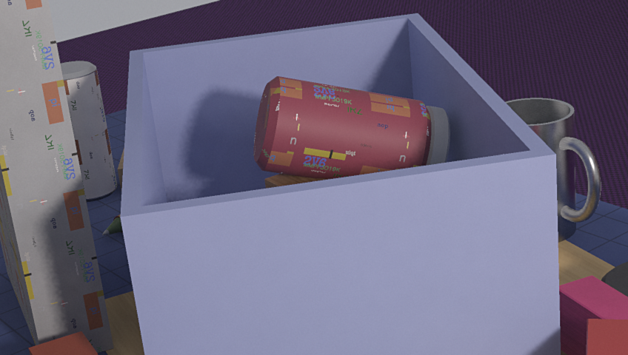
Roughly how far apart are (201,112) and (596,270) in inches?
14.61

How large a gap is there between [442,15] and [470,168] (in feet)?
15.04

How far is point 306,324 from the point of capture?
2.311 ft

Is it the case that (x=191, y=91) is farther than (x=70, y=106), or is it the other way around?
(x=70, y=106)

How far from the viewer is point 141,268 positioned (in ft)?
2.22

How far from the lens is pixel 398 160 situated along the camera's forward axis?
0.86m

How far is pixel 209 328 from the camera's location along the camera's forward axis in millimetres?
697

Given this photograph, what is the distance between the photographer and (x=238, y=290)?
0.69 metres

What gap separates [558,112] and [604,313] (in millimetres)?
266

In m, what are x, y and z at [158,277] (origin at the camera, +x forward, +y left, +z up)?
(0.680, 0.092, -0.059)

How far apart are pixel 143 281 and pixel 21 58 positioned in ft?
0.64

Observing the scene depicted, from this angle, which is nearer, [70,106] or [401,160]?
[401,160]

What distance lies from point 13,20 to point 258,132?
21.0 centimetres

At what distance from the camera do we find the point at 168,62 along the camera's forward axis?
1.01 m

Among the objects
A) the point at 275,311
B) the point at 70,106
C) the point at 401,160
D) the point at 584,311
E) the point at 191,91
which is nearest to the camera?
the point at 275,311

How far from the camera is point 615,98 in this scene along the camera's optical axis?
3.89 metres

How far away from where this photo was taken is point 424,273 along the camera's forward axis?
70.3 centimetres

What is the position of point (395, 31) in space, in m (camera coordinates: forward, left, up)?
(1.029, -0.073, 0.131)

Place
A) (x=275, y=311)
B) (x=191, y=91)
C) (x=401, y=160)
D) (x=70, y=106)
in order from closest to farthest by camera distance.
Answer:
(x=275, y=311)
(x=401, y=160)
(x=191, y=91)
(x=70, y=106)

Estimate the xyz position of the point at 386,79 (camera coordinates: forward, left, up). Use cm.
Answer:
(104.4, -6.6, 8.9)

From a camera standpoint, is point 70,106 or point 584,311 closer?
point 584,311

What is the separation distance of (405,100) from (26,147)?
285mm

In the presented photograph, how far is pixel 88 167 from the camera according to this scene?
1.14 meters
